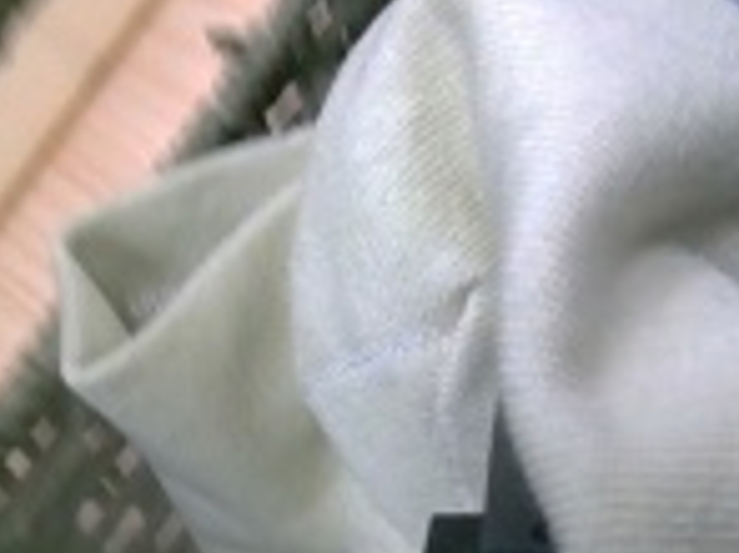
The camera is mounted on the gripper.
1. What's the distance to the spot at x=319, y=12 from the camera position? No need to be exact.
About 154 mm.
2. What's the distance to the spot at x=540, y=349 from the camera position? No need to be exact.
About 78 mm.
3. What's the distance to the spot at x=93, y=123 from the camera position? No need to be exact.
About 263 mm.
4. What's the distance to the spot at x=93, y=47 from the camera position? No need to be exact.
About 260 mm.
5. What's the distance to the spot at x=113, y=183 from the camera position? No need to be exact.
About 255 mm.
